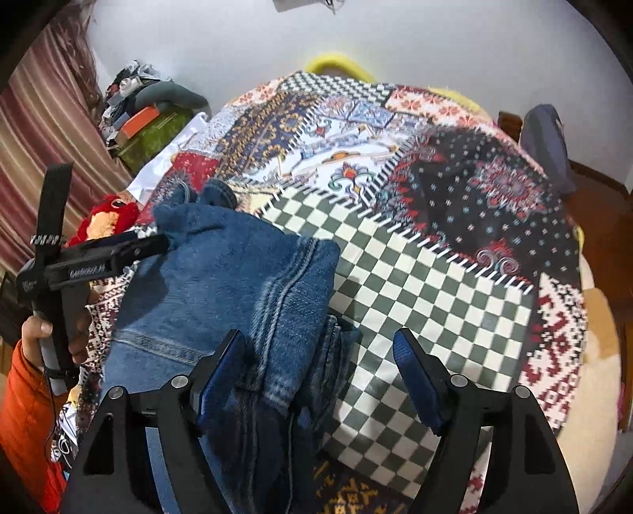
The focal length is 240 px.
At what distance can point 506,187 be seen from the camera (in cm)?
20.9

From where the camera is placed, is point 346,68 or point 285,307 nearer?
point 285,307

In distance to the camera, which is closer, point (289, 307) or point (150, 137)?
point (289, 307)

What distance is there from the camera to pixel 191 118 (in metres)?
1.286

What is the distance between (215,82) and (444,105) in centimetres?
142.4

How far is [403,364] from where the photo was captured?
9.3 centimetres

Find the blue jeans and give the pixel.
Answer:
(222, 276)

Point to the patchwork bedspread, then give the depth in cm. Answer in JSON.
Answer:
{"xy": [427, 284], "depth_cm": 18.7}

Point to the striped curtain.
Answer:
[44,130]

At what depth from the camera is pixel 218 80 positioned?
106.6 cm

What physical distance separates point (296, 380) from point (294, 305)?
0.135 ft

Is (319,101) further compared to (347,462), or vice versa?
(319,101)

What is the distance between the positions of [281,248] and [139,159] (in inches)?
65.38

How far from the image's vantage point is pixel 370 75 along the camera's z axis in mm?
912

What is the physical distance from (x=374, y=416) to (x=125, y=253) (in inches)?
9.58

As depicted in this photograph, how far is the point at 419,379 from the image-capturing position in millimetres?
76

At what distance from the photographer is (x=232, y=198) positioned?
0.250 m

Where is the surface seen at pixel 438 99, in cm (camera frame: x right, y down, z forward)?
(23.2, -32.4, 34.7)

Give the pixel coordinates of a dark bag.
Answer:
(544,142)

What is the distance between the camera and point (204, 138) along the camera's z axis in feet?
1.488

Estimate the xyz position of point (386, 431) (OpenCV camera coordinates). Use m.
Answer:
(0.049, 0.120, 0.143)
